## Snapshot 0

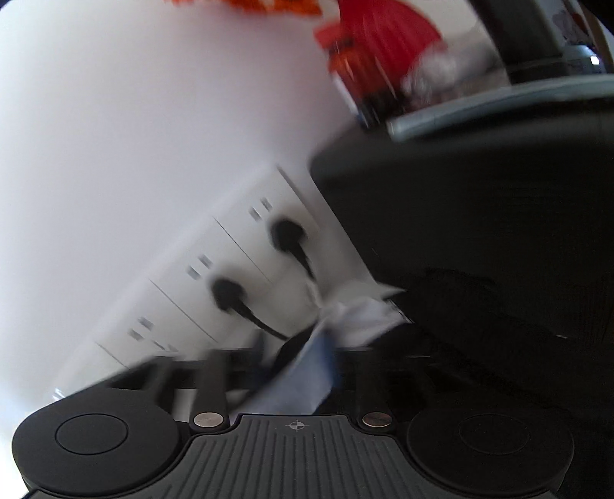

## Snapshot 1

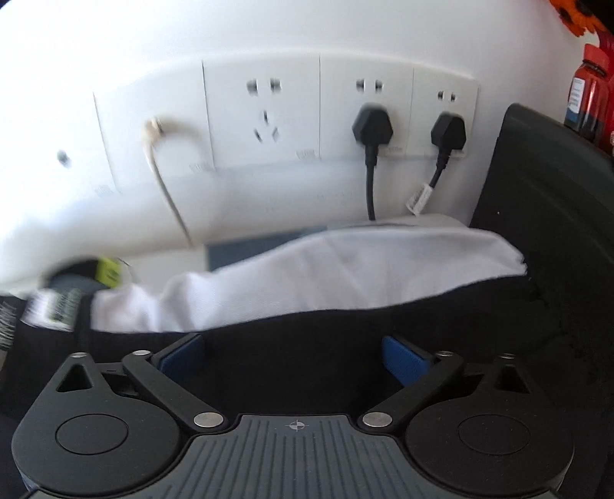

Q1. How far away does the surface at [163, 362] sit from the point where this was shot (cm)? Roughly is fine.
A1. 9

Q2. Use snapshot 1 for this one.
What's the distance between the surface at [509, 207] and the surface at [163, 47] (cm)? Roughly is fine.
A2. 37

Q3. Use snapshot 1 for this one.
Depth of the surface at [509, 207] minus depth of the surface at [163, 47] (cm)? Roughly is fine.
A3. 12

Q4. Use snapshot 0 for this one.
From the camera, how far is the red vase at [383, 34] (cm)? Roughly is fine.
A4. 18

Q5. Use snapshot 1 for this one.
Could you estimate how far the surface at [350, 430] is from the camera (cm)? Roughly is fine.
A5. 5

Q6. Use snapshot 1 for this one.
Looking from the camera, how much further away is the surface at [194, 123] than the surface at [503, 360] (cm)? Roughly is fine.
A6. 11

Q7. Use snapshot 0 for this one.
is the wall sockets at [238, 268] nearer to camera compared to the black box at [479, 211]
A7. No.

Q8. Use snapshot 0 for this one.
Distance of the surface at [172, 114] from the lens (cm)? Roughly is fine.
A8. 23

